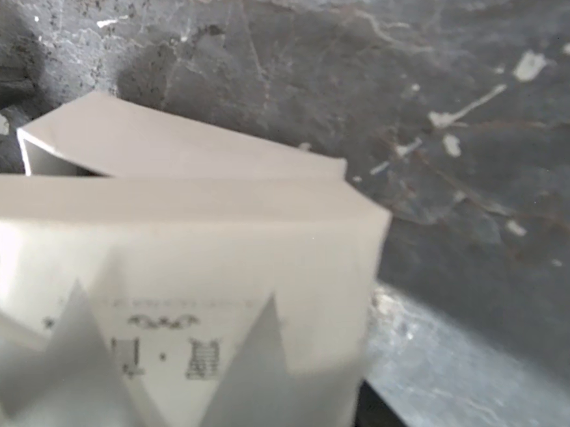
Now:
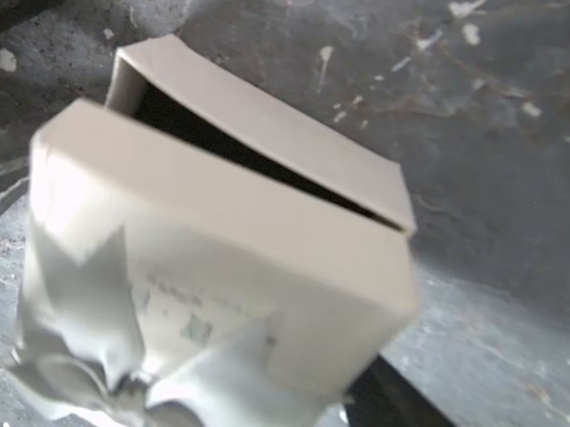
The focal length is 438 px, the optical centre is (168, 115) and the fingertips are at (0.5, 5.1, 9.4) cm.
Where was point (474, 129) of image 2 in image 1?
[455, 241]
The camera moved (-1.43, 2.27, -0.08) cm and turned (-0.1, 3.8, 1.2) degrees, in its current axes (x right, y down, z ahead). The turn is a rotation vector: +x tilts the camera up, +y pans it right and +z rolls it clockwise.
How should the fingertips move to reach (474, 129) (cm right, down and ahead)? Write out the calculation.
In image 1: (455, 241)
Lens distortion: small
Without the rotation = (455, 241) rotated by (0.1, -3.8, -1.2) degrees = (417, 230)
Parallax in y = 230 - 129 = 101 px
Pixels from centre = 230 - 115 = 115 px
Depth = (focal length × move down - pixels from centre × move ahead) / parallax = (438 × 2.27 - 115 × (-0.08)) / 101 = (994.26 - (-9.2)) / 101 = 1003.46 / 101 = 9.9 cm
Right of the camera = (x - centre x) × depth / focal length = (474 - 168) × 9.9 / 438 = 6.9 cm
Down from the camera = (y - centre y) × depth / focal length = (129 - 115) × 9.9 / 438 = 0.3 cm
From the fingertips = (right, down, depth) - fingertips = (6.9, 0.3, 9.9) - (0.5, 5.1, 9.4) = (6.4, -4.8, 0.5) cm
Between the fingers? no
